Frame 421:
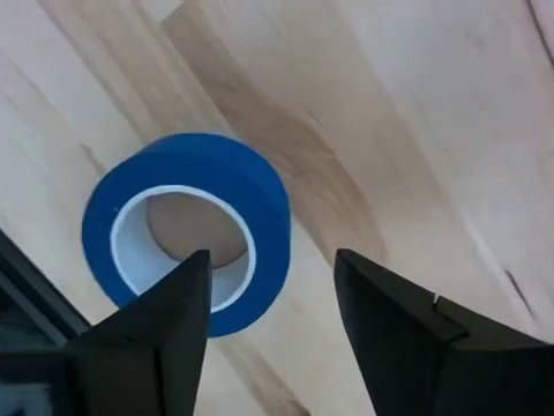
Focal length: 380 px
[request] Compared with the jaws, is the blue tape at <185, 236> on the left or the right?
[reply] Left
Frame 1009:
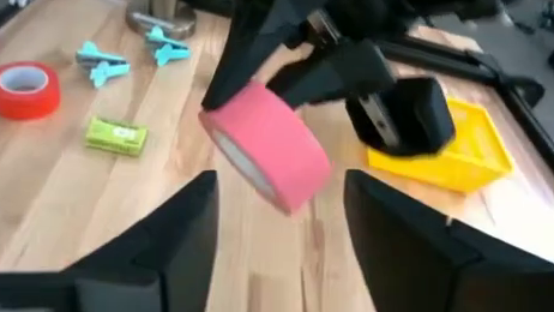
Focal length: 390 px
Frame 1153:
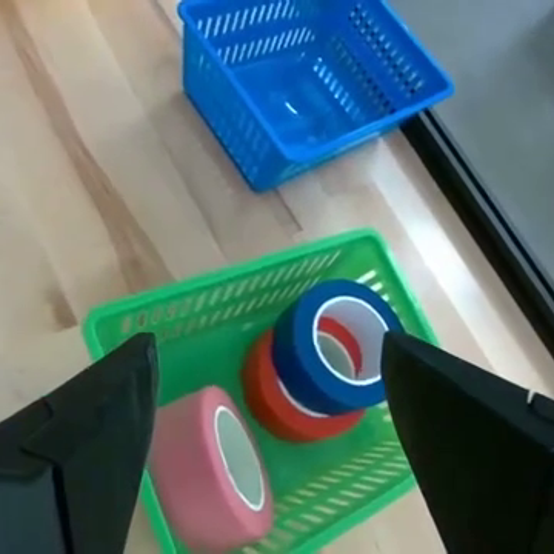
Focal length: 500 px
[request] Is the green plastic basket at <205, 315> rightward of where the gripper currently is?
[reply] Nope
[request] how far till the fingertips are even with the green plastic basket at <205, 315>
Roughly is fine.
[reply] 12 cm
